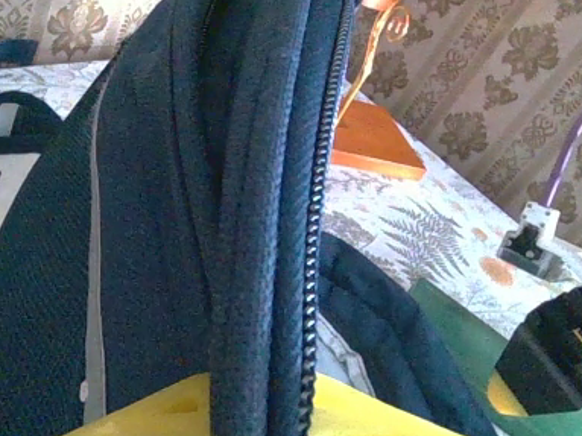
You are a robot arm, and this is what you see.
Determine whether the spot at [442, 9] is positioned at a distance of less than 50 cm from the camera. (yes/no)
No.
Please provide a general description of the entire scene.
A dark navy fabric bag with a zip dominates the view, and parts of a yellow object are visible along the bottom edge. Behind it, an orange block, a green item and a small device with a purple cable rest on a surface with a botanical print. Patterned wallpaper covers the wall in the background.
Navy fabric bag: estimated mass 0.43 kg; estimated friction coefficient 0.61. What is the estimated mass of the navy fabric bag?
The estimated mass of the navy fabric bag is 0.43 kg.
What distance separates the student bag located at [134, 201] from the camera (centimetres)? Leave out the unit.
11.8
Where along the depth axis is the spot at [40, 2], counting from the camera (centimetres)? Leave out the unit.
49.6
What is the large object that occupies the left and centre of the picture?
It is a dark navy fabric bag with a zip.
I want to know how far the spot at [148, 403] is from the camera. Give it in centimetres. Leave out the unit.
8.1
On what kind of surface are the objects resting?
The objects are resting on a surface with a pale covering printed with ferns and other botanical motifs.
